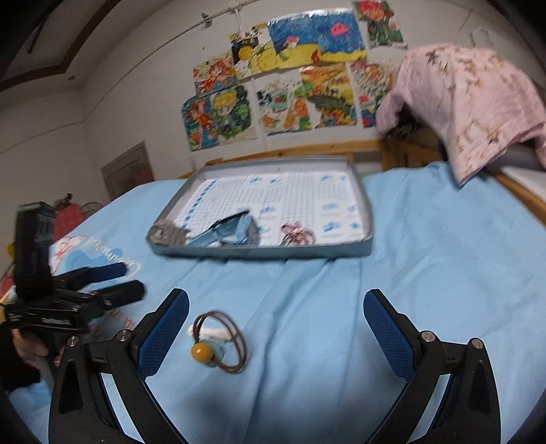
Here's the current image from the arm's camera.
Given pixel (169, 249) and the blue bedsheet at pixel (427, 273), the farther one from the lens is pixel (169, 249).
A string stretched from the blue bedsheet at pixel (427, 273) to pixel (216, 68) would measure 1.40 m.
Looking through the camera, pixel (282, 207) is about 0.35 m away.
